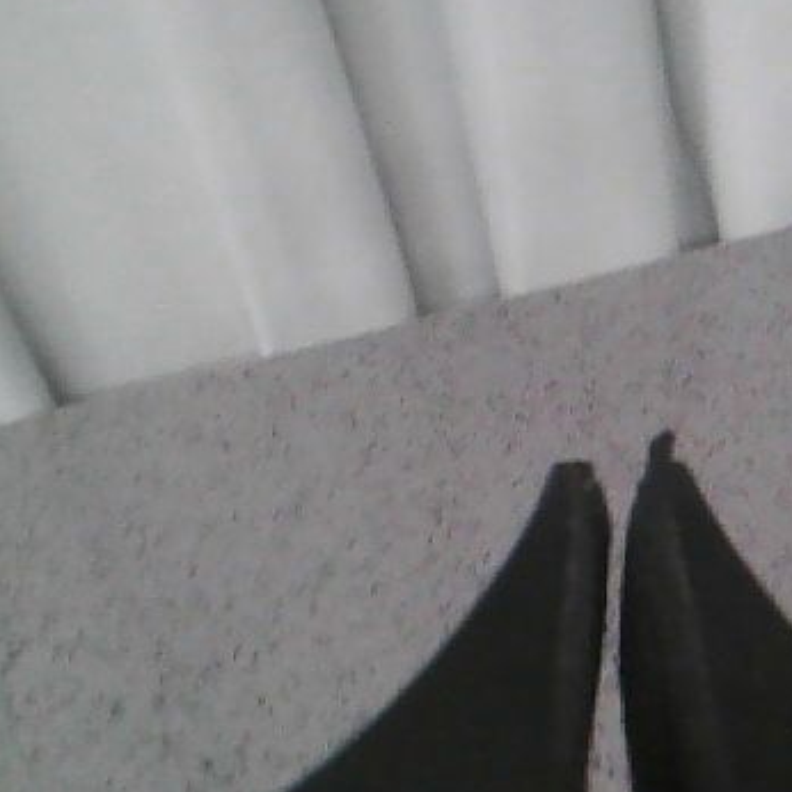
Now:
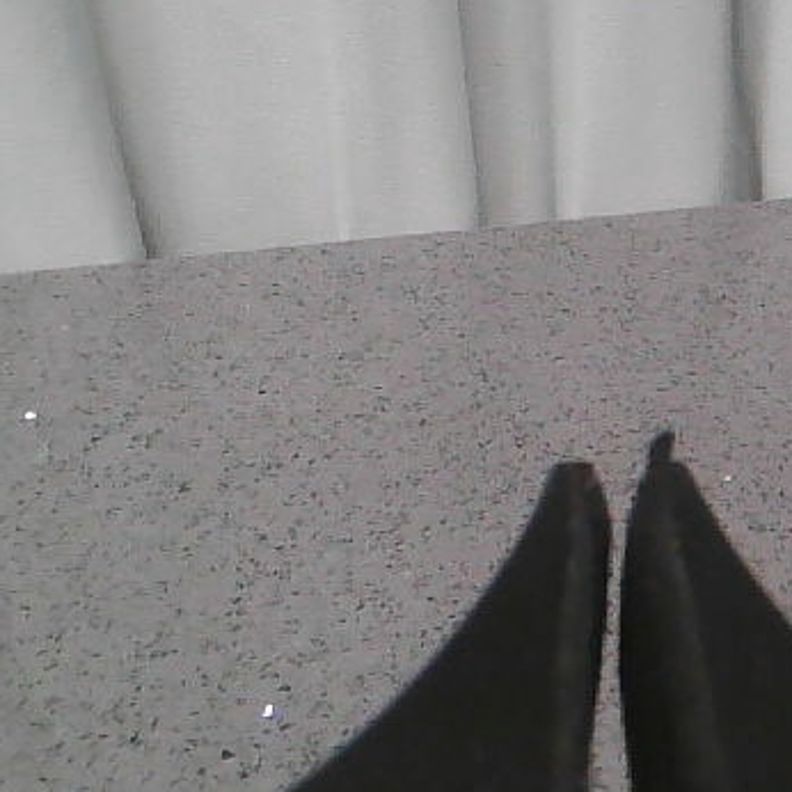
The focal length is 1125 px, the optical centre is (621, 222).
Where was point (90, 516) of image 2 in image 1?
[13, 765]
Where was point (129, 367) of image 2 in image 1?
[42, 557]
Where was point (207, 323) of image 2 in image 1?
[125, 487]
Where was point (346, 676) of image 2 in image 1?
out of view
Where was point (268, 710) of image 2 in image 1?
out of view
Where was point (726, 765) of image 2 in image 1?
on the gripper
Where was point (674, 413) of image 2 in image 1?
hidden
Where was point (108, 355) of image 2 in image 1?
[18, 545]
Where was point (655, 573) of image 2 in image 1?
on the gripper
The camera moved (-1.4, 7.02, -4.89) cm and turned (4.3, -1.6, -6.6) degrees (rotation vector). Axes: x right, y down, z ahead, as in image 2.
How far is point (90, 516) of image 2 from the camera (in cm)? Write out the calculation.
Same point in image 1: (13, 765)
Lens distortion: small
With the camera's turn undone = (13, 765) rotated by (-4.3, 1.6, 6.6) degrees = (-33, 789)
Parallax in y = 789 − 516 = 273 px
Pixels from centre = 789 − 222 = 567 px
Depth = (focal length × move down − pixels from centre × move ahead) ÷ parallax = (1125 × 7.02 − 567 × (-4.89)) ÷ 273 = (7897.5 − (-2772.63)) ÷ 273 = 10670.13 ÷ 273 = 39.1 cm
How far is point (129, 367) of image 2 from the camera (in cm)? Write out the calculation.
Same point in image 1: (42, 557)
Lens distortion: small
With the camera's turn undone = (42, 557) rotated by (-4.3, 1.6, 6.6) degrees = (29, 577)
Parallax in y = 577 − 367 = 210 px
Pixels from centre = 577 − 222 = 355 px
Depth = (focal length × move down − pixels from centre × move ahead) ÷ parallax = (1125 × 7.02 − 355 × (-4.89)) ÷ 210 = (7897.5 − (-1735.95)) ÷ 210 = 9633.45 ÷ 210 = 45.9 cm
